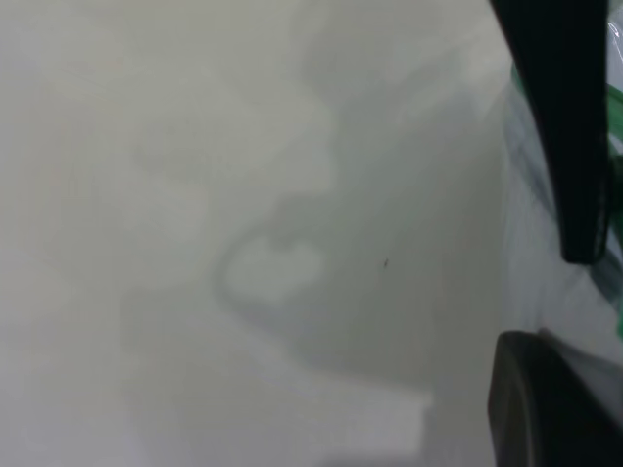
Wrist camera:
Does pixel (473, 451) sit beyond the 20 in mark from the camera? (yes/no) no
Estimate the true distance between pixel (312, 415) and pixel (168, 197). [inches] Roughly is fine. A straight line from pixel (312, 415) to pixel (168, 197) would be 5 in long.
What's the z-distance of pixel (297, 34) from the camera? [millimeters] In this image, the depth of pixel (297, 34) is roughly 336 mm.
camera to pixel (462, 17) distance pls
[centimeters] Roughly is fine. From the lens, pixel (462, 17) is about 32 cm away.
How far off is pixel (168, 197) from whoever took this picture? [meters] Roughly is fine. Measured from the camera, pixel (168, 197) is 0.31 m away.
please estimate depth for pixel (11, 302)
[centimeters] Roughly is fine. Along the camera's viewing axis, pixel (11, 302) is 29 cm out.
